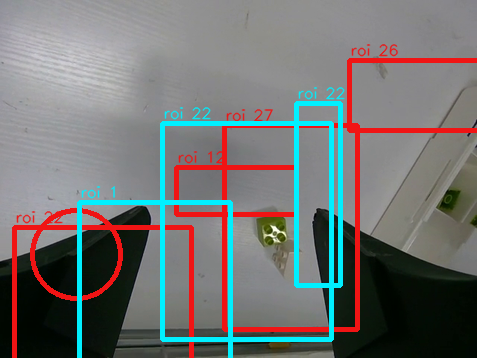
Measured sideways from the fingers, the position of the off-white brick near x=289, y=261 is 7 centimeters right.
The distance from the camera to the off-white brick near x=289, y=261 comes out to 36 centimeters.
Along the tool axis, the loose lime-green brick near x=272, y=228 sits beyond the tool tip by 10 centimeters.
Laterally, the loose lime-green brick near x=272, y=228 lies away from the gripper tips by 5 centimeters right.
